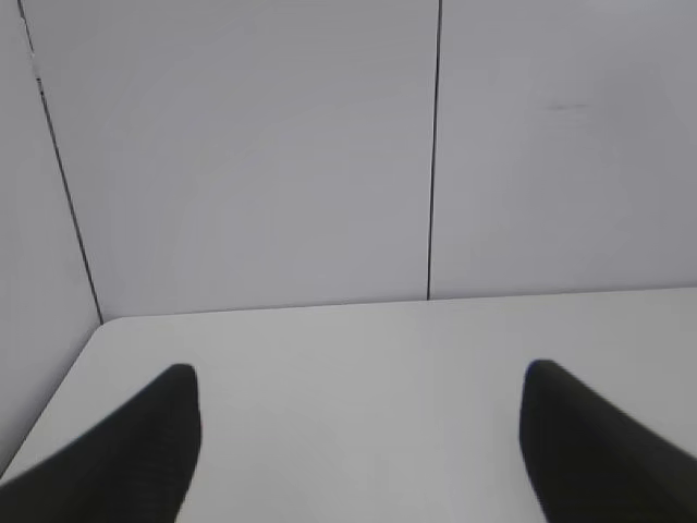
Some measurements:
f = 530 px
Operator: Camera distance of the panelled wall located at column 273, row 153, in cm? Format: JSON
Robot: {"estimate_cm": 60.7}
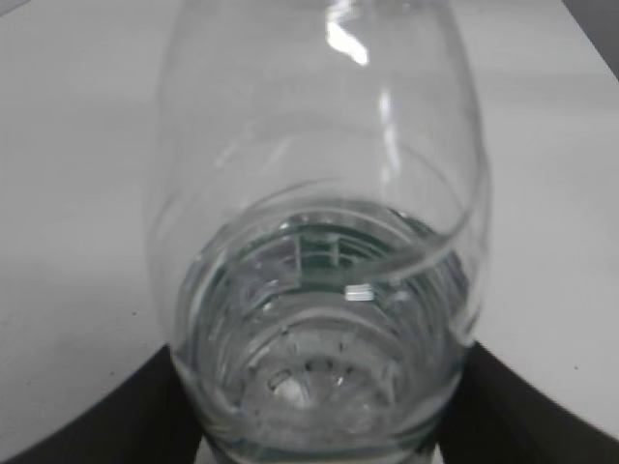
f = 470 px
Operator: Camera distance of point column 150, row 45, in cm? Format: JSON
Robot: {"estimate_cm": 42.6}
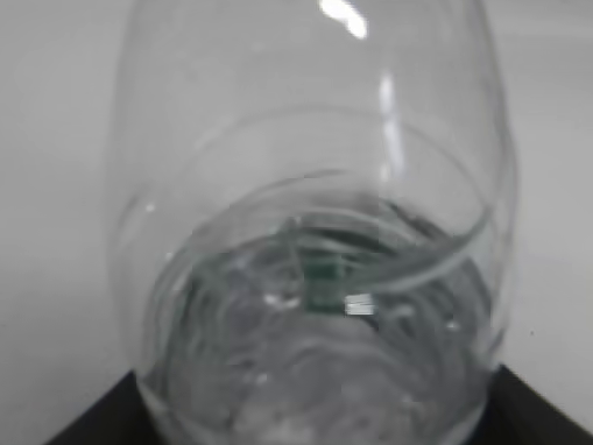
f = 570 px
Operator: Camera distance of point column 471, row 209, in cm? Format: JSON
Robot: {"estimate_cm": 26.2}
